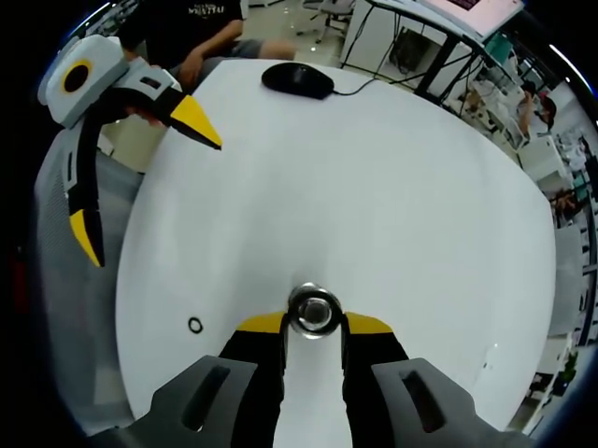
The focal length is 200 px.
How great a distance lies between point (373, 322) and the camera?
0.292 ft

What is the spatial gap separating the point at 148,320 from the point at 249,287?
0.144 meters

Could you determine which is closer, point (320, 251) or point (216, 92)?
point (320, 251)

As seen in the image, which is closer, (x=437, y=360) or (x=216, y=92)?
(x=437, y=360)

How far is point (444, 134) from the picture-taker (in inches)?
10.21

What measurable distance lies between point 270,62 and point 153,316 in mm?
436

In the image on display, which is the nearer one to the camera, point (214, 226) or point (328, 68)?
point (214, 226)

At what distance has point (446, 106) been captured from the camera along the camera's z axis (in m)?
1.223

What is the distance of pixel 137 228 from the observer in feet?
0.597

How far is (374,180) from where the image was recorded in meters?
0.220

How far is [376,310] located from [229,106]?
0.323 m

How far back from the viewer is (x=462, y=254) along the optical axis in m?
0.211

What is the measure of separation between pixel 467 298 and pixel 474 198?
0.160 m

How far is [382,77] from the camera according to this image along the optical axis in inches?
51.33

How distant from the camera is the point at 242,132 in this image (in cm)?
22.1

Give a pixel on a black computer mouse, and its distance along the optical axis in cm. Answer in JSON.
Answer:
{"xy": [296, 79], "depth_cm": 22.3}

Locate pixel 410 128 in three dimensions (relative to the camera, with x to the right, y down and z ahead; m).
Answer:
(0.162, -0.156, 0.250)

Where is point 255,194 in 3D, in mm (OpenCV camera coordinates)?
(-54, -35, 204)

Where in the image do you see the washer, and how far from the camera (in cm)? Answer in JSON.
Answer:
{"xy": [314, 311], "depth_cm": 12.5}
